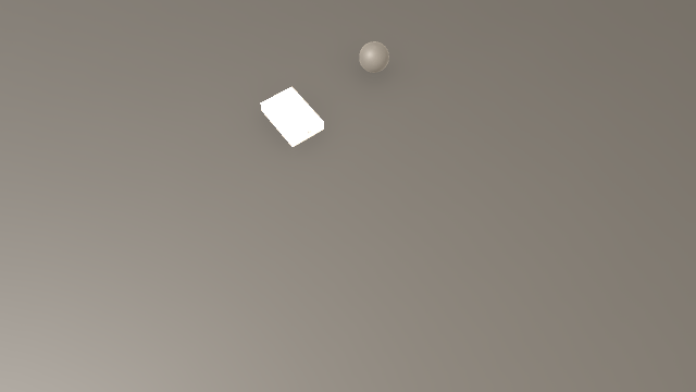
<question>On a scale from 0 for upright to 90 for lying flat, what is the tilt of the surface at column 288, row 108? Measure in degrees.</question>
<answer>90</answer>
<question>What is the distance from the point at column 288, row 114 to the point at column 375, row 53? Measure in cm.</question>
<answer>10.4</answer>
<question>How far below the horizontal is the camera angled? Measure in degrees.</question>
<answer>60</answer>
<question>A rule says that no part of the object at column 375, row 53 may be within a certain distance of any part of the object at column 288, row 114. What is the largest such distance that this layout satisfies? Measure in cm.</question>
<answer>7.1</answer>
